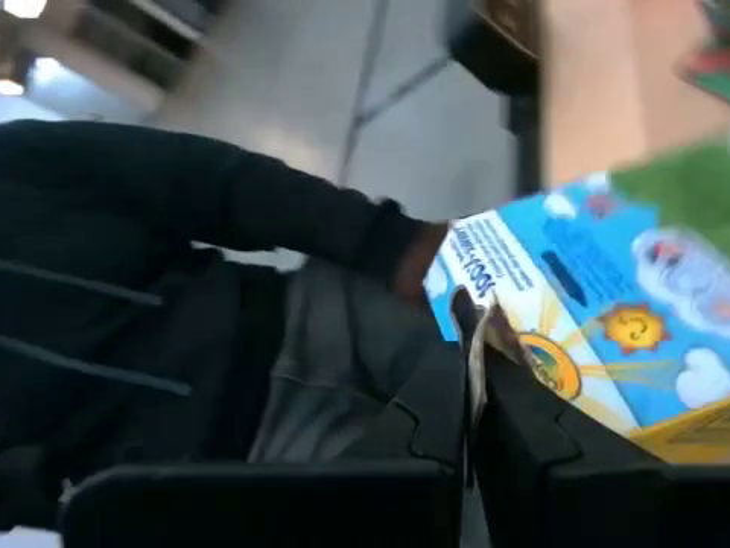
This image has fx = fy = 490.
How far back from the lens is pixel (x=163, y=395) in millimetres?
524
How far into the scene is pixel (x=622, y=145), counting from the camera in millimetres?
193
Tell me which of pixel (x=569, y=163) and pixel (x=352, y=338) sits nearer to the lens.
pixel (x=569, y=163)
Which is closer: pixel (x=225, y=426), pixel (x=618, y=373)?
pixel (x=618, y=373)
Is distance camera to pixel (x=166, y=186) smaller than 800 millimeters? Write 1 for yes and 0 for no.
1
